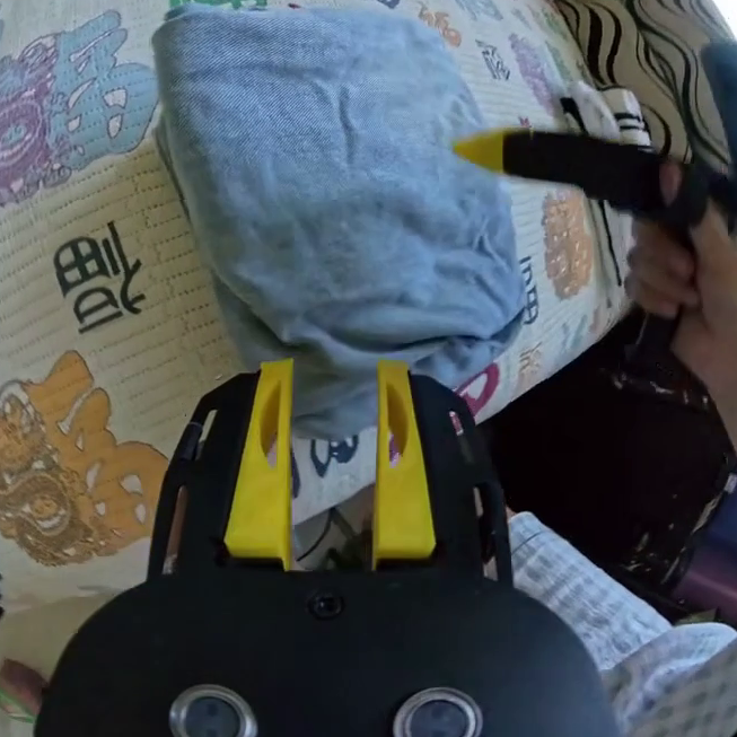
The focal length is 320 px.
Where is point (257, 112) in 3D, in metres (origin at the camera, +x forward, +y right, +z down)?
(0.117, -0.051, -0.125)

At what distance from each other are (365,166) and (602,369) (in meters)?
0.755

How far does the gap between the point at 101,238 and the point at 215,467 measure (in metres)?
0.196

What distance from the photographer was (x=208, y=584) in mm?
47

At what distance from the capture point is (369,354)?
0.207m

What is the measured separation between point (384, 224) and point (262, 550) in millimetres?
178

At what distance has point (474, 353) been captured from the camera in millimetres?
266

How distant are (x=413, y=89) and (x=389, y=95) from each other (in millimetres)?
27

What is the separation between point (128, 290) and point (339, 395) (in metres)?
0.164

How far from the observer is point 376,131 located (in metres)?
0.159

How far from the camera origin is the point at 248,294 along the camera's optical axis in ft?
0.499

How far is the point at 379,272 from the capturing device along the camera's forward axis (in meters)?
0.189

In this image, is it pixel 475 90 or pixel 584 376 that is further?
pixel 584 376

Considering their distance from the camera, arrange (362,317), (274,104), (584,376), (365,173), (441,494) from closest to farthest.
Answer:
(441,494), (274,104), (365,173), (362,317), (584,376)

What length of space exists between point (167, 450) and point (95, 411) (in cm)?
6.3

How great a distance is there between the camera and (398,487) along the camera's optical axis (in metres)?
0.077

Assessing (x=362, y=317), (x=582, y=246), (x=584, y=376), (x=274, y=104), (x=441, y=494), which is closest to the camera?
(x=441, y=494)

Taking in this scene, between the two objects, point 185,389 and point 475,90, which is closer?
point 185,389

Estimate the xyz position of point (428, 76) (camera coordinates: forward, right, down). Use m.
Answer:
(0.173, 0.051, -0.216)

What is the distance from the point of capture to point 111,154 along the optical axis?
0.140m

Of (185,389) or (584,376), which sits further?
(584,376)

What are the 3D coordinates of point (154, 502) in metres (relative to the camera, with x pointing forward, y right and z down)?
(0.202, -0.167, 0.109)

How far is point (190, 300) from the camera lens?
19.6 centimetres
